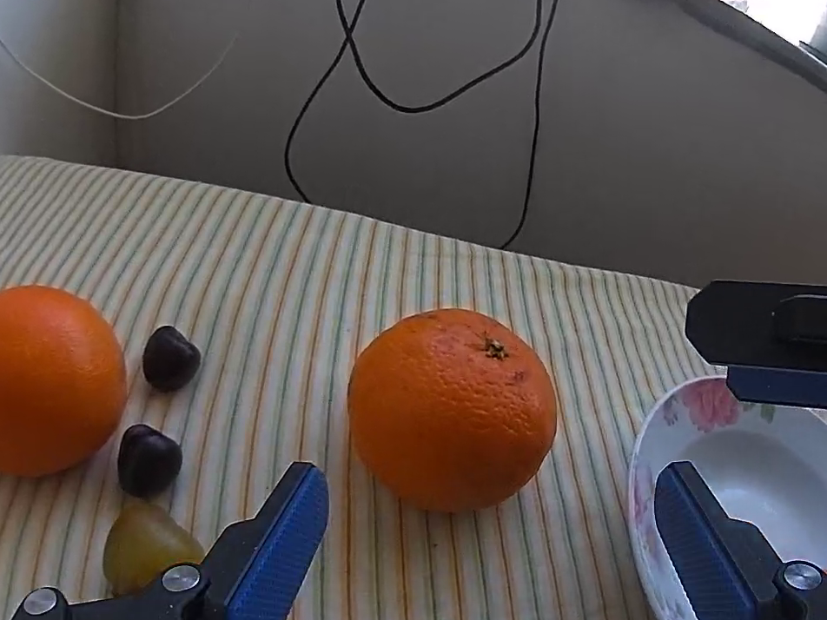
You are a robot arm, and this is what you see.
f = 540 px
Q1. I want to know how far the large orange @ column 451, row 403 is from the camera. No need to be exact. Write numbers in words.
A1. Sixteen centimetres

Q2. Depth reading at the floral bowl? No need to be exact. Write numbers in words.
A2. Twenty-four centimetres

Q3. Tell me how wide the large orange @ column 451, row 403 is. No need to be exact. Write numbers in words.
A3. Seven centimetres

